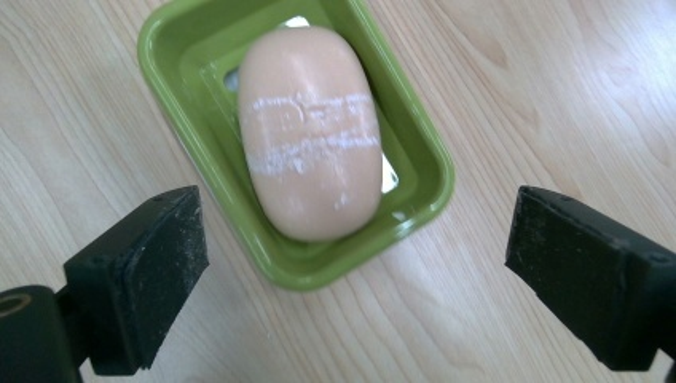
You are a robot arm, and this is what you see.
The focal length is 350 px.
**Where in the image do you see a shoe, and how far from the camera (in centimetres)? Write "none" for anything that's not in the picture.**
none

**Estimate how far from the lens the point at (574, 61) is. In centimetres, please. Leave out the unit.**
19.1

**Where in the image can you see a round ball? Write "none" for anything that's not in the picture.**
none

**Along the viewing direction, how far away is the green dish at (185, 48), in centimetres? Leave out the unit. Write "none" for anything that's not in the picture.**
14.9

